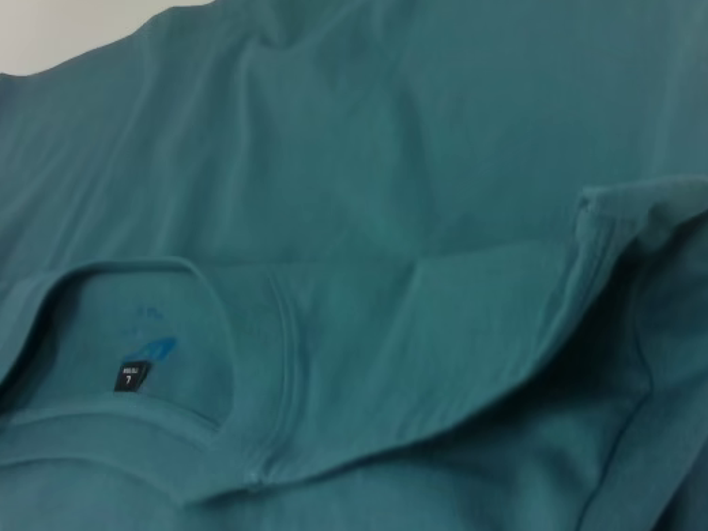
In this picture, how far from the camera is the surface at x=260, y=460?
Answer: Approximately 29.3 centimeters.
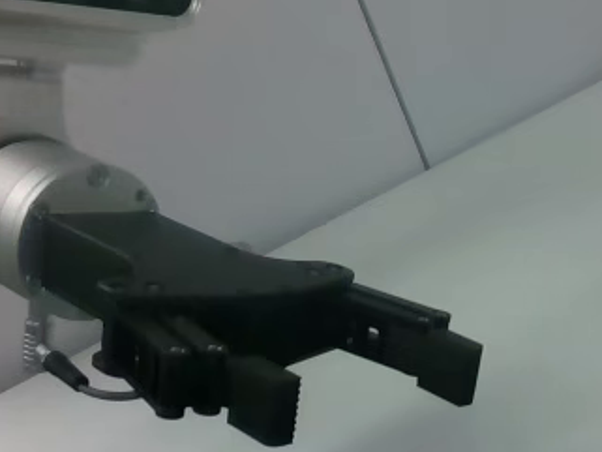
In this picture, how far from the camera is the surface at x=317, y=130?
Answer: Approximately 86.8 centimeters.
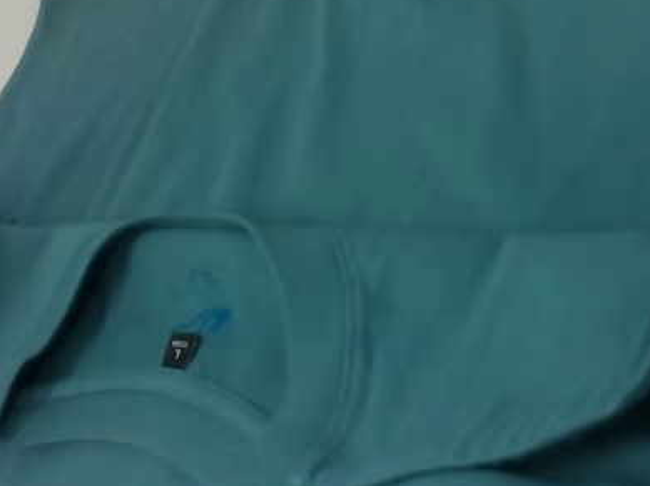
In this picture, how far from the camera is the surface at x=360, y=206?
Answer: Approximately 36.7 centimeters.
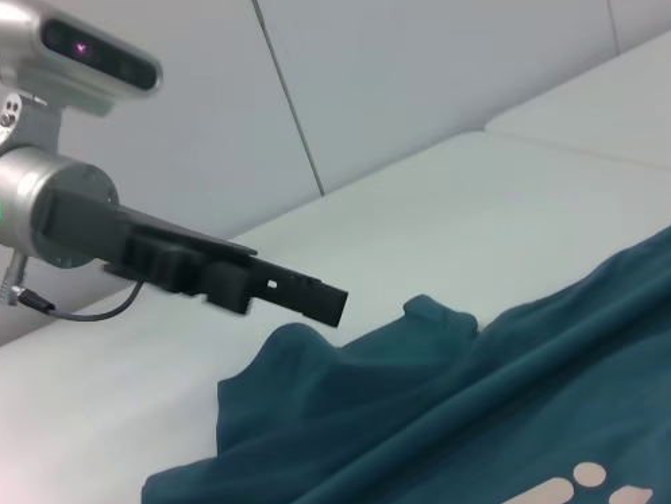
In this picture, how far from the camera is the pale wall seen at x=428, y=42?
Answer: Approximately 85.6 centimeters.
